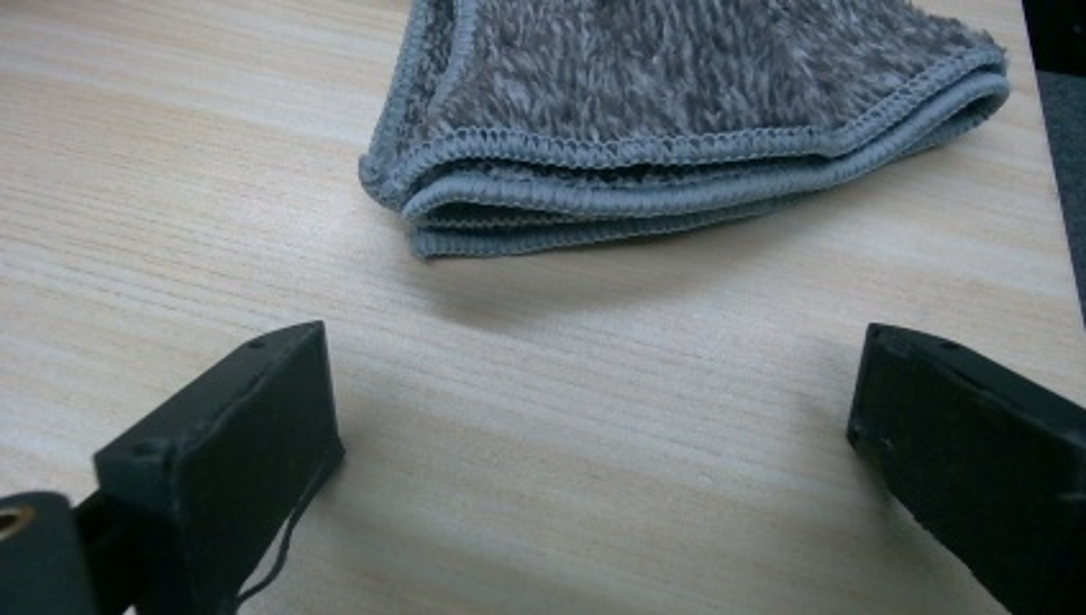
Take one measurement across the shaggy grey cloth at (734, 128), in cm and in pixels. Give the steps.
True span ≈ 13.0 cm
Endpoints: (377, 128), (966, 128)
Span in pixels = 966 - 377 = 589 px
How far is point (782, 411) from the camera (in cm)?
10.0
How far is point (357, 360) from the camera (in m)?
0.10
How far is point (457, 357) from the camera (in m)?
0.10
